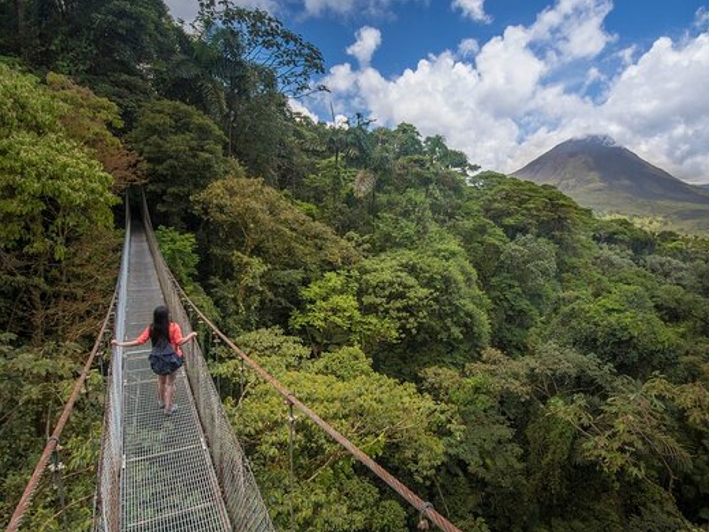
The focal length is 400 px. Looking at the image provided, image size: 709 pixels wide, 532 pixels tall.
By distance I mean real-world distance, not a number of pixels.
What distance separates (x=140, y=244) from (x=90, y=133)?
3436mm

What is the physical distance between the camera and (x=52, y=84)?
847cm

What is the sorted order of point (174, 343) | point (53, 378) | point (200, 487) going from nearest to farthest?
point (200, 487), point (174, 343), point (53, 378)

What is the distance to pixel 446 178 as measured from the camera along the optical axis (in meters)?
18.7

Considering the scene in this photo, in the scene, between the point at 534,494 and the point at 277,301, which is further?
the point at 277,301

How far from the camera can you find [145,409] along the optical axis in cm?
346

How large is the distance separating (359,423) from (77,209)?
15.4 ft

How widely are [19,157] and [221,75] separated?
29.1 ft

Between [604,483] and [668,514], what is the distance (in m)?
0.87

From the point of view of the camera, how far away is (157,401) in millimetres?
3578

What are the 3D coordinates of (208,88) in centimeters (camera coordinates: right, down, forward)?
(-409, -504, 1184)

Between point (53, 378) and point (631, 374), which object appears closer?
point (53, 378)

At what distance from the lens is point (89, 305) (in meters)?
6.05

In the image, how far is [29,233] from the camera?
5834 millimetres

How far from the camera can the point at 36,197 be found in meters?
5.17

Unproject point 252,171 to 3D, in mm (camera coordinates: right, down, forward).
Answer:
(-3155, -2951, 12923)

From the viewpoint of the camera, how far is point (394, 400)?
4912 millimetres

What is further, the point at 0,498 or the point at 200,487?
the point at 0,498

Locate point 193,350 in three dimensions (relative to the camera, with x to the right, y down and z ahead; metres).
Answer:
(-1.40, 0.75, 3.62)

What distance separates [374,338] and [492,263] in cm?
736

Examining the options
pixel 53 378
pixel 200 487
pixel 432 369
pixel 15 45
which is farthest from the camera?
pixel 15 45

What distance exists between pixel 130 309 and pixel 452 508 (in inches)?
211

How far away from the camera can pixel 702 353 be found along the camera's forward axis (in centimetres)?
730
